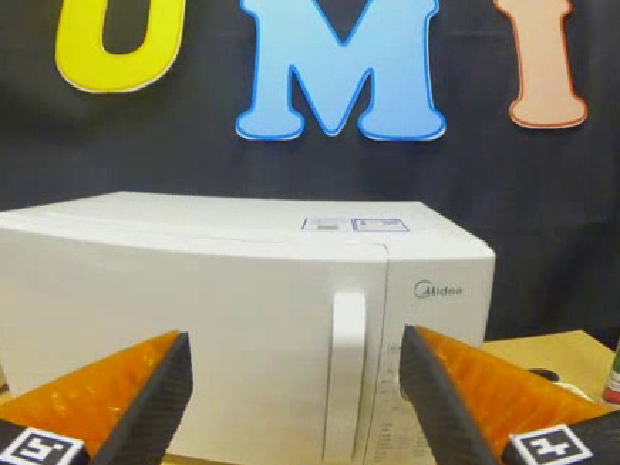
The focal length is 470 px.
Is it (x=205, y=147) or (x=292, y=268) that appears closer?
(x=292, y=268)

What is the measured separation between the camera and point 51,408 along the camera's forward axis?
3.86 inches

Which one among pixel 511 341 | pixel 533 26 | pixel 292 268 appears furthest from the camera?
pixel 533 26

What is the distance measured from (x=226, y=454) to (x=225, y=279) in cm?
18.2

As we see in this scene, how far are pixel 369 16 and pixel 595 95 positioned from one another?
443 mm

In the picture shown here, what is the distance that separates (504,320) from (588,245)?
21.0cm

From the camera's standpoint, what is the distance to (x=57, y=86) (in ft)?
2.442

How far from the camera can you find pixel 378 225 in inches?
14.74

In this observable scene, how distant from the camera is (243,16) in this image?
718 mm

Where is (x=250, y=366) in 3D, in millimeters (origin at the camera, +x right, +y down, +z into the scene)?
(-40, 108, 312)

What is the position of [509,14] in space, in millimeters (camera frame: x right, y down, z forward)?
(362, -426, 686)

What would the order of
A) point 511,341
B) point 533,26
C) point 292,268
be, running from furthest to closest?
point 533,26, point 511,341, point 292,268

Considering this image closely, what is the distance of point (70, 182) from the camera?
30.10 inches

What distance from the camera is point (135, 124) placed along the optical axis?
0.749m

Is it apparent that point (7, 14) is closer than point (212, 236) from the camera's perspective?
No

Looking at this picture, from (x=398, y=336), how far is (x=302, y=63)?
0.586 metres

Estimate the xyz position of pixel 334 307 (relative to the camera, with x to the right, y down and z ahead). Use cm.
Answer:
(1.6, 5.5, 29.1)

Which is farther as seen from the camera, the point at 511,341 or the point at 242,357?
the point at 511,341

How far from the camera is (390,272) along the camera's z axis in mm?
288

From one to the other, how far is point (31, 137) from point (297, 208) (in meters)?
0.605

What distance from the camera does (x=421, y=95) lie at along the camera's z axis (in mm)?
715

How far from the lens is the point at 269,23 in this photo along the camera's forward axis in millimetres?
716

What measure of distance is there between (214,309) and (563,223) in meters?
0.651
